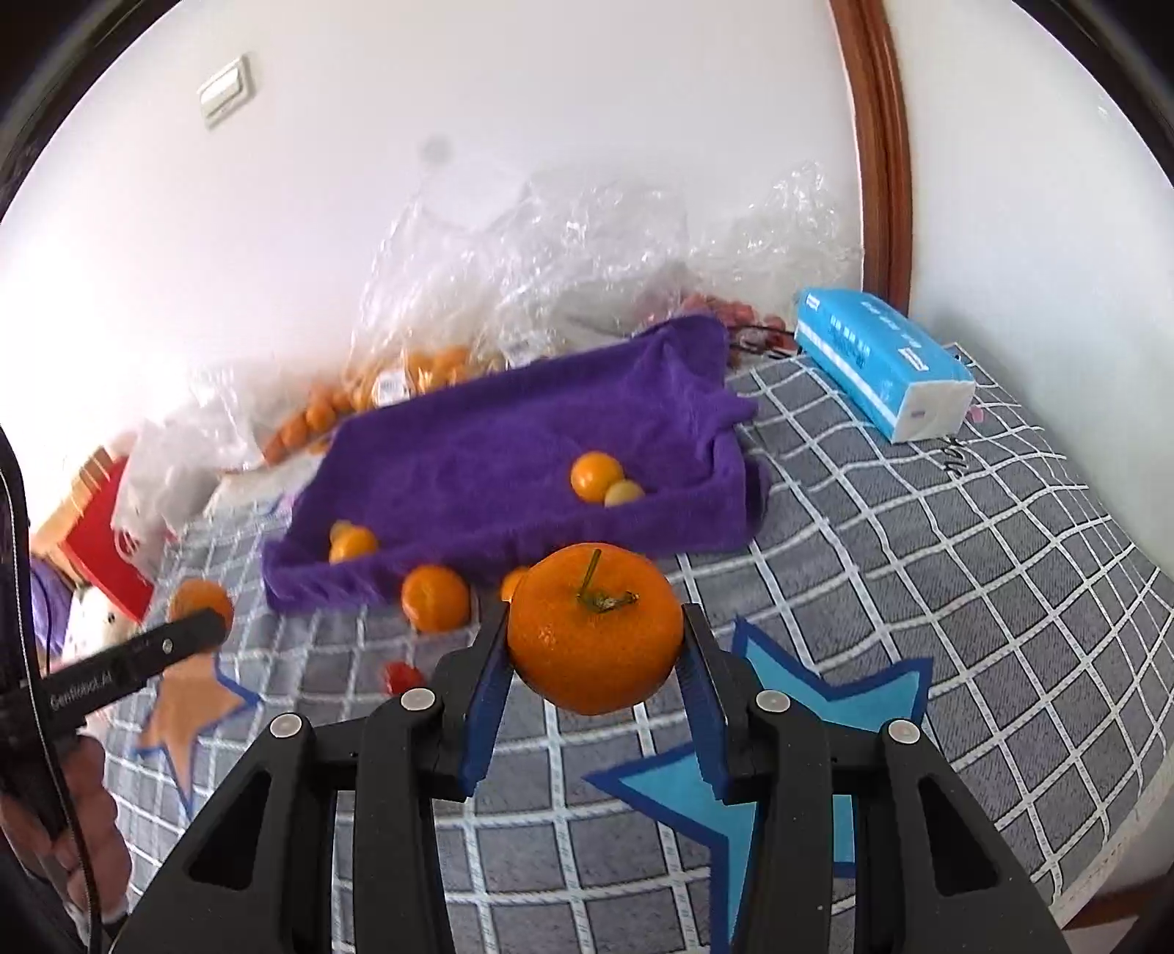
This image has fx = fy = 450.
Sorting items by how far they are from the camera, farthest first, does the small red fruit located at x=402, y=674 come after the stemmed orange located at x=594, y=630?

No

Pulled directly away from the camera, would the blue tissue pack lead the way ahead of the stemmed orange located at x=594, y=630?

Yes

Turn this picture upside down. Is the blue tissue pack then on the right or left of the small red fruit located at x=402, y=674?

Left

To centre the blue tissue pack, which direction would be productive to pan, right or left?

Right

To grab the small red fruit located at x=402, y=674 from the side while staying clear of the stemmed orange located at x=594, y=630, approach from its left or right side, camera's view?

Left

